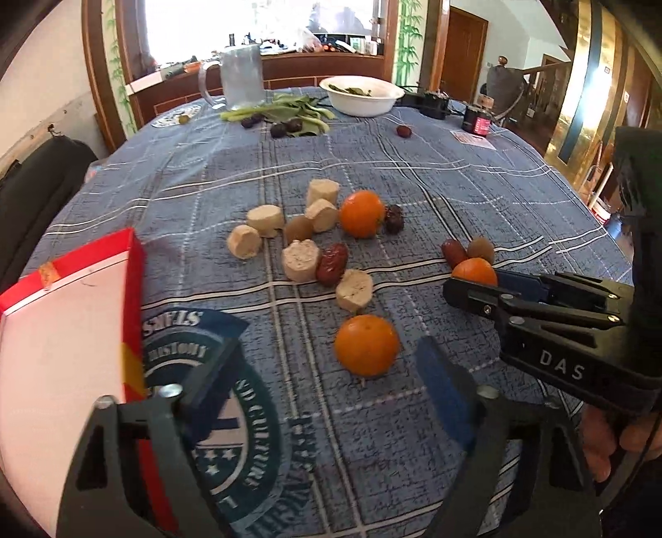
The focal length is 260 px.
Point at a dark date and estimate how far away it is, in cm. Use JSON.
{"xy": [394, 218], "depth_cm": 19.1}
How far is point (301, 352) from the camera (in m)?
0.14
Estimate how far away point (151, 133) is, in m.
0.38
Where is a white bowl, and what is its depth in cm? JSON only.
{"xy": [362, 104], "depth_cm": 34.6}
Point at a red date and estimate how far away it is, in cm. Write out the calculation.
Pixel: (332, 263)
Endpoints: (326, 287), (338, 243)
Size in pixels = √((338 - 326)² + (287 - 243)²) = 46 px
Actual size ≈ 2.9 cm
Distance = focal length · actual size / size in pixels = 260 · 2.9 / 46 = 16.4 cm
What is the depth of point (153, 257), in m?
0.18
